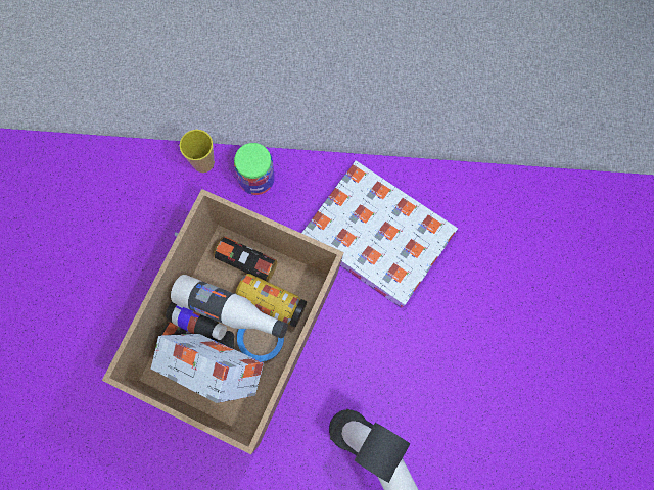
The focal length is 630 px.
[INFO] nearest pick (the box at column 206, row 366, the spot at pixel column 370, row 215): the box at column 206, row 366
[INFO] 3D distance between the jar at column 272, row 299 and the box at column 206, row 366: 29 cm
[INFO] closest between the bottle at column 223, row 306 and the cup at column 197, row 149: the bottle
